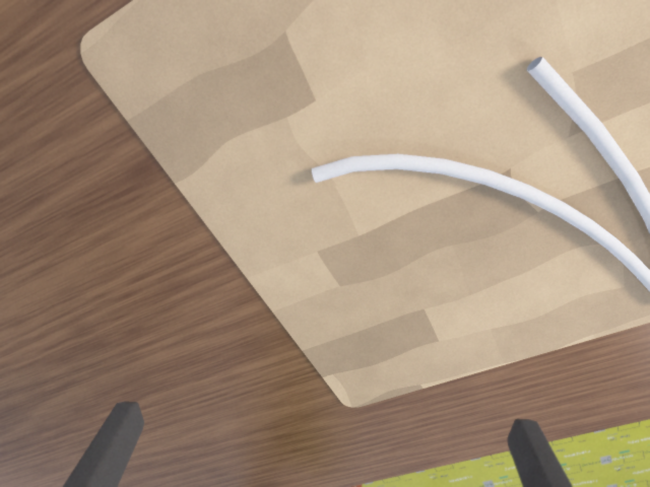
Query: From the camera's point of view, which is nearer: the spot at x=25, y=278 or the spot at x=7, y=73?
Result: the spot at x=7, y=73
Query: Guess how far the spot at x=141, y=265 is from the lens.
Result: 20.3 centimeters
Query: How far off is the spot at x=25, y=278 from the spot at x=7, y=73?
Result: 10.5 centimeters
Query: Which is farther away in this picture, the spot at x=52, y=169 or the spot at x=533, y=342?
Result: the spot at x=533, y=342
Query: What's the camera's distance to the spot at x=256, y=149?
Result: 16.8 centimeters
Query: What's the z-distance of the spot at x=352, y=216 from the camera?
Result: 18.3 centimeters
